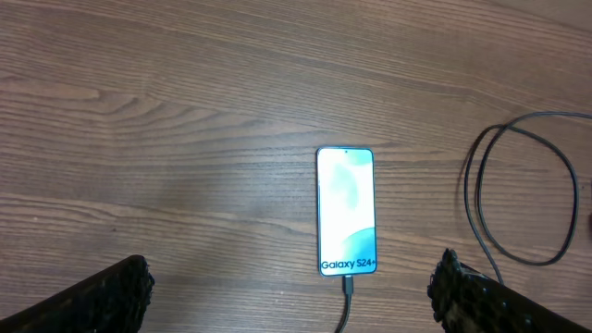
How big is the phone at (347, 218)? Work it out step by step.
True size ≈ 15.5 cm
Edge pixels: (346, 148), (348, 273)
Size in pixels = √((348 - 346)² + (273 - 148)²) = 125 px
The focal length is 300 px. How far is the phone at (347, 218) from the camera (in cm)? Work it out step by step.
Depth = focal length × true size / size in pixels = 300 × 15.5 / 125 = 37.2 cm
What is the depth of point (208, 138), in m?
0.354
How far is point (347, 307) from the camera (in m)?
0.365
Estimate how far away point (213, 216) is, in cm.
34.6
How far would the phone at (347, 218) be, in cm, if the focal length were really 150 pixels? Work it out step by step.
Depth = focal length × true size / size in pixels = 150 × 15.5 / 125 = 18.6 cm
